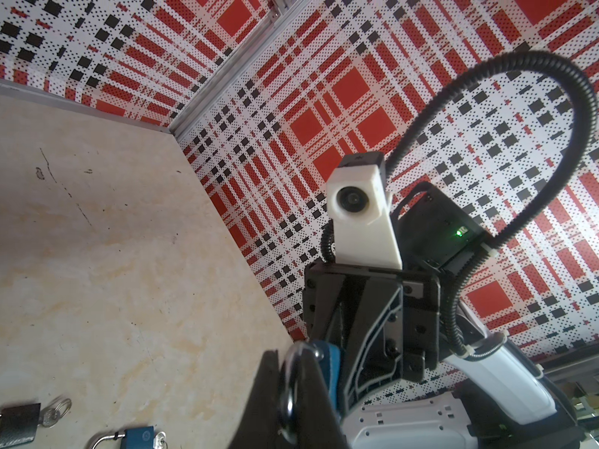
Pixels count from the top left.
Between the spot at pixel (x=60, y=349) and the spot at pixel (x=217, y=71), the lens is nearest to the spot at pixel (x=60, y=349).
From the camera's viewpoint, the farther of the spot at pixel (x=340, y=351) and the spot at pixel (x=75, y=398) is the spot at pixel (x=75, y=398).
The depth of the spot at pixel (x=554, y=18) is 52.4 centimetres.
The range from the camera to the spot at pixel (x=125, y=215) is 46.7 centimetres.
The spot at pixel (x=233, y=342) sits 53.0 centimetres from the camera.
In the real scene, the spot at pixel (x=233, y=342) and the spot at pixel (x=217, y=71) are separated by 66.6 centimetres, point to point.
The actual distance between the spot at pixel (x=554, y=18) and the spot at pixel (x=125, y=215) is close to 91.8 centimetres.
